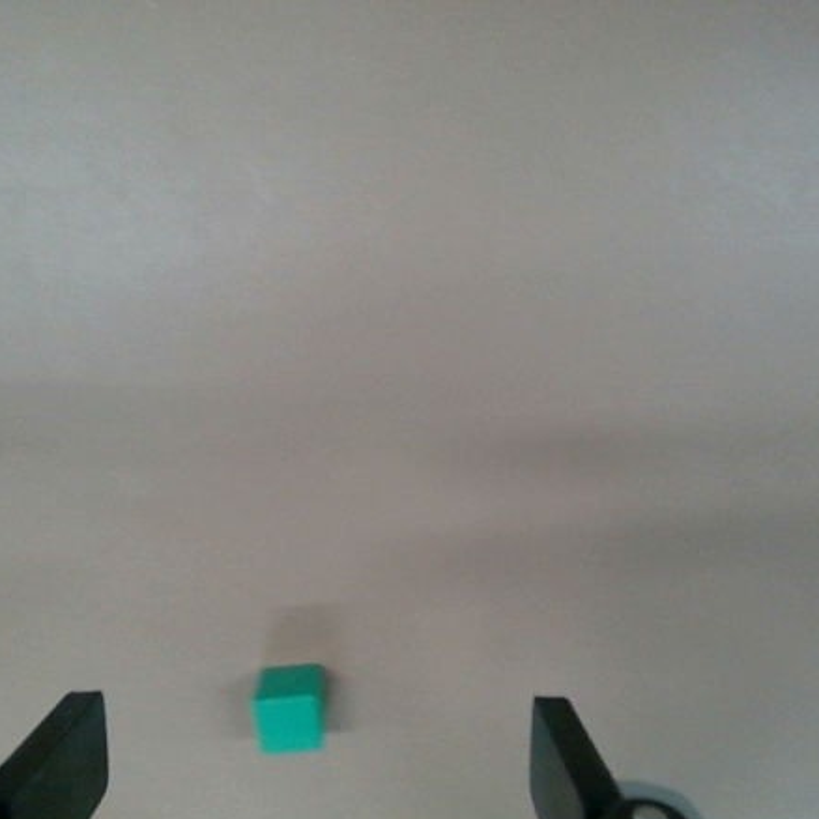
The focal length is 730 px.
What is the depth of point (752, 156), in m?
0.516
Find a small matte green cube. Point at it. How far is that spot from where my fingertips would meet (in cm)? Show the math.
Where the fingertips would meet: pixel (327, 715), depth ≈ 16.4 cm
Small matte green cube: pixel (288, 700), depth ≈ 55.5 cm
Ahead = object depth − fingertip depth = 55.5 − 16.4 = 39.1 cm
Right of the fingertips ≈ -5.5 cm
Down from the fingertips ≈ 13.1 cm
Straight-line distance = √(ahead² + right² + down²) = √(39.1² + (-5.5)² + 13.1²) = 41.6 cm
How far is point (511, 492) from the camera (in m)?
0.571
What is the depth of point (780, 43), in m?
0.500
